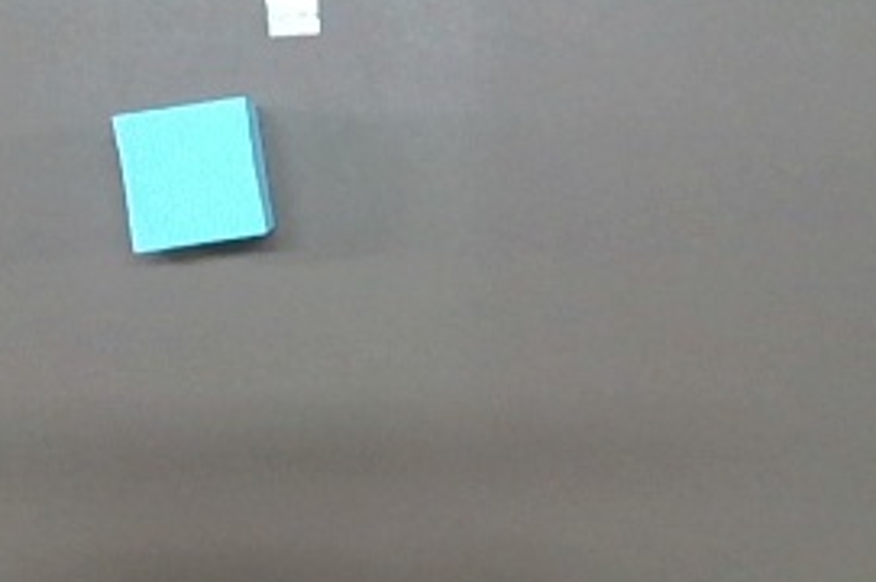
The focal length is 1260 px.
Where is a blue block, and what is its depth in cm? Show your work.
Location: (192, 166)
Endpoints: (125, 185), (263, 164)
Size in pixels = sqrt((263 - 125)^2 + (185 - 164)^2) = 140 px
Real size: about 6.1 cm
Depth = focal length * real size / size in pixels = 1260 * 6.1 / 140 = 54.9 cm
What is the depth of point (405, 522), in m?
0.618
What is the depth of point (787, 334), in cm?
60.8
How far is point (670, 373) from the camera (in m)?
0.610
